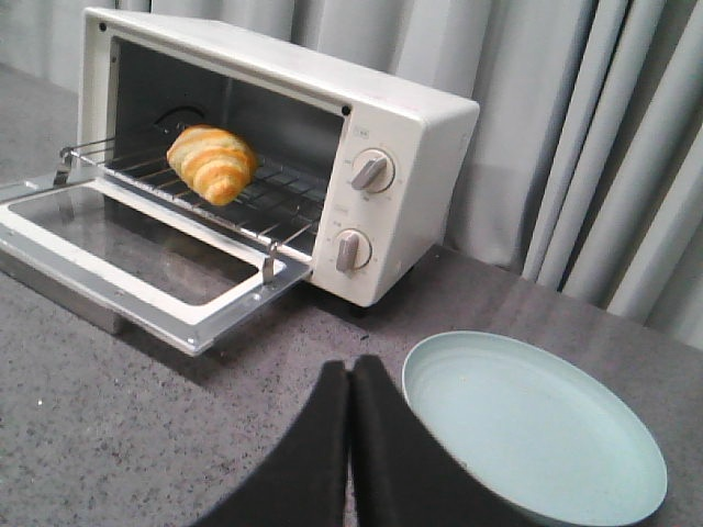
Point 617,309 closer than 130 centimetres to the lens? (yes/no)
Yes.

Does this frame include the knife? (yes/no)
No.

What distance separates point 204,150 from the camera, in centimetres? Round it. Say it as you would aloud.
Fifty-one centimetres.

